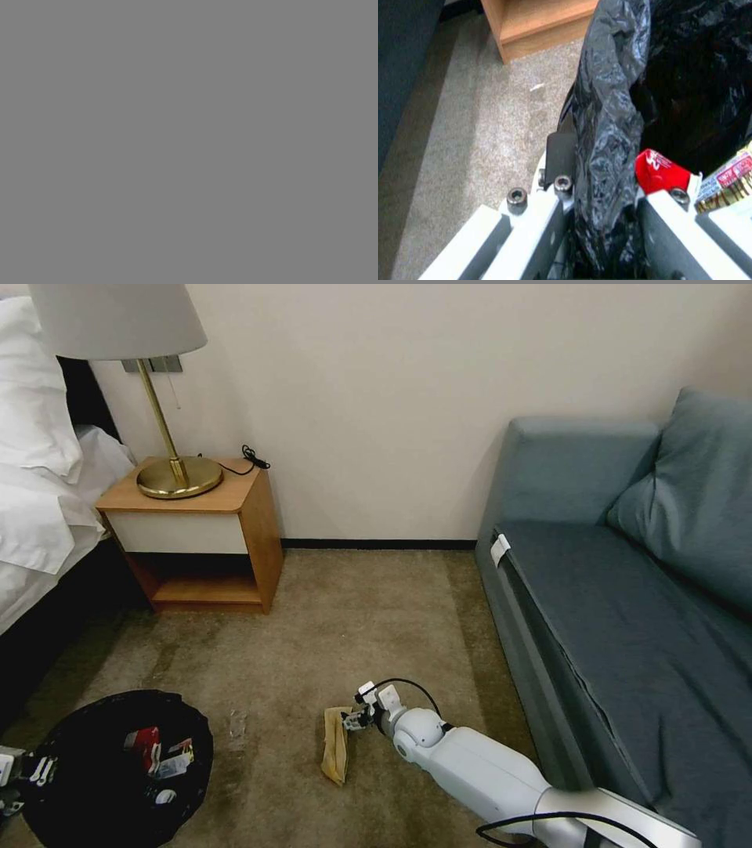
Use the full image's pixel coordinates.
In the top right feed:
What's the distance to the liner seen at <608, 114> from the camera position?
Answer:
87 millimetres from the camera.
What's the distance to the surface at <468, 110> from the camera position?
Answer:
702 millimetres from the camera.
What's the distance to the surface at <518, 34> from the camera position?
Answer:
722 millimetres from the camera.
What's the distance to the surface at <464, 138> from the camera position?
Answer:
648 millimetres from the camera.
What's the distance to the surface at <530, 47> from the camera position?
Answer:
757 millimetres from the camera.
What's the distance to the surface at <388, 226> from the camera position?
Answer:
555 millimetres from the camera.
